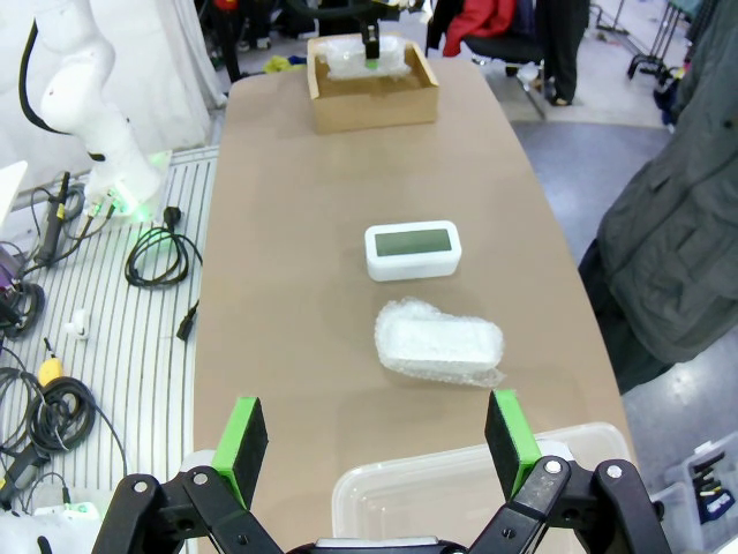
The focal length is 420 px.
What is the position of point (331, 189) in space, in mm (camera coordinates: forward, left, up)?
(714, 66, 166)

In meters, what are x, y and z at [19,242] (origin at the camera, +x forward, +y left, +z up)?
(0.876, 0.982, 0.120)

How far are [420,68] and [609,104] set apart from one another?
2.284 metres

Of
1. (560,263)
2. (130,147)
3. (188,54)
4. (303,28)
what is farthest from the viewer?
(303,28)

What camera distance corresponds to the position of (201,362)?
56.0cm

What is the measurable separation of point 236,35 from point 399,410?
2860mm

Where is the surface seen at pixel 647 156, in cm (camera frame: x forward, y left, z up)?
(207.4, -169.0, 78.6)

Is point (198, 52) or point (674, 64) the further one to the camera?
point (674, 64)

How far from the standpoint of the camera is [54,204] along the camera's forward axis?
82.8 centimetres

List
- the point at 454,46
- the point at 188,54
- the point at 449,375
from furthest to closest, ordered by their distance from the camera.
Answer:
the point at 454,46, the point at 188,54, the point at 449,375

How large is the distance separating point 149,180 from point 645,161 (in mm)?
2512

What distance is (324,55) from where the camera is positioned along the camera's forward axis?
812 mm

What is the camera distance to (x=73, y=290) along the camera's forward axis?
78.5 centimetres

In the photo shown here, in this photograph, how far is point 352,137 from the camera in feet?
2.571

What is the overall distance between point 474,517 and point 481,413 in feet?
0.446

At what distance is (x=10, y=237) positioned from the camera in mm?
894

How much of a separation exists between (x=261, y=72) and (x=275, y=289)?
89.73 inches

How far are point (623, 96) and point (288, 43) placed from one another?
7.947 ft

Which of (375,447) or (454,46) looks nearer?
(375,447)

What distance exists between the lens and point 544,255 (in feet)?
2.087

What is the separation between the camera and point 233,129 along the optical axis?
2.663ft

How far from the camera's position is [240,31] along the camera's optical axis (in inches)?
96.67

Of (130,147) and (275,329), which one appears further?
(130,147)
